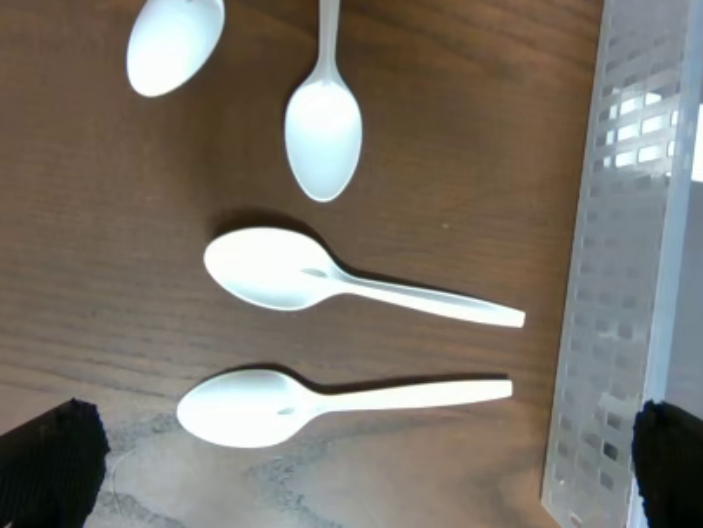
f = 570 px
The estimated depth of the white plastic spoon seen at (178, 25) from the camera is 10.3 inches.
Pointing the fingers straight at the white plastic spoon seen at (178, 25) calls for a shift of 3.4 inches left and 1.7 inches up.
